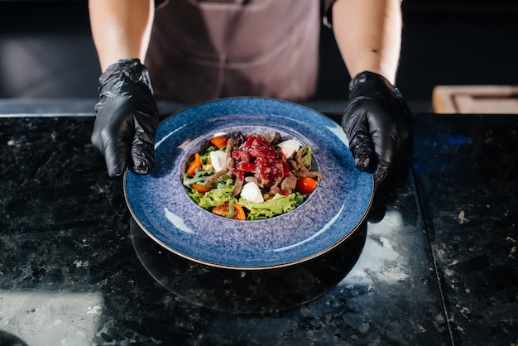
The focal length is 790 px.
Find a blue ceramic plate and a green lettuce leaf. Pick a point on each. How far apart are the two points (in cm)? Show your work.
Blue ceramic plate: pixel (248, 237), depth ≈ 84.7 cm
Green lettuce leaf: pixel (270, 206), depth ≈ 90.0 cm
Difference across the image ≈ 4.0 cm
Depth difference = 90.0 - 84.7 = 5.3 cm
Distance = √(difference across the image² + depth difference²) = √(4.0² + 5.3²) = 6.6 cm
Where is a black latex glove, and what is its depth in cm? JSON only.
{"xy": [126, 118], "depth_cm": 94.1}
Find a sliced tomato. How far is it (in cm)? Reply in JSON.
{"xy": [226, 211], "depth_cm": 90.1}
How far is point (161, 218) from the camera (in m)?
0.864
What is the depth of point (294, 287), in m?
0.852
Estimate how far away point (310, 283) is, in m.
0.856
